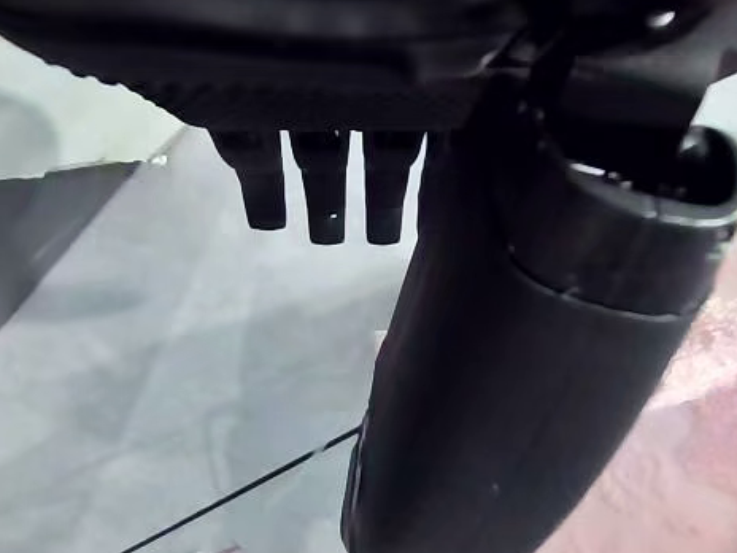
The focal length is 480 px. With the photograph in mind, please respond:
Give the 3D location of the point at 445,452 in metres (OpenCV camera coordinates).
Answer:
(0.011, 0.025, 0.066)

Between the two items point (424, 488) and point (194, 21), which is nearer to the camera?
point (194, 21)

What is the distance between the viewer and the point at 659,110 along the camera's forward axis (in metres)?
0.047

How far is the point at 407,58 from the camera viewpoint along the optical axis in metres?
0.050

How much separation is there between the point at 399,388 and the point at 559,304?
2.7cm

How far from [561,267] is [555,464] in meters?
0.029

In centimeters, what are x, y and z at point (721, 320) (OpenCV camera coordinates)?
(12.7, 1.6, 16.5)

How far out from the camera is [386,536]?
0.259 feet

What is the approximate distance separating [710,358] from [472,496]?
15.1 centimetres

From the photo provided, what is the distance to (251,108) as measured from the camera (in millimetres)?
67

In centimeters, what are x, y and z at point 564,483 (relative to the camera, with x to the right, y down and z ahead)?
(2.7, 2.9, 6.5)

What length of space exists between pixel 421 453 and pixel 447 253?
0.030 m

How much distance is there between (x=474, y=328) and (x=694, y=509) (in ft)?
0.649

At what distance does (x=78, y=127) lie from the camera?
0.224m

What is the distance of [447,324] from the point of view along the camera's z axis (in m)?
0.060

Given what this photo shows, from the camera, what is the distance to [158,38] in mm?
49

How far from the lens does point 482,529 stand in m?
0.071

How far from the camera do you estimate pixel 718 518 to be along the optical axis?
183mm

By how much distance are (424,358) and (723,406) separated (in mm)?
174

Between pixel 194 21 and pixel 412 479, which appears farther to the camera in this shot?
pixel 412 479

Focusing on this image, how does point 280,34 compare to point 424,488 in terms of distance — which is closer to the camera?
point 280,34
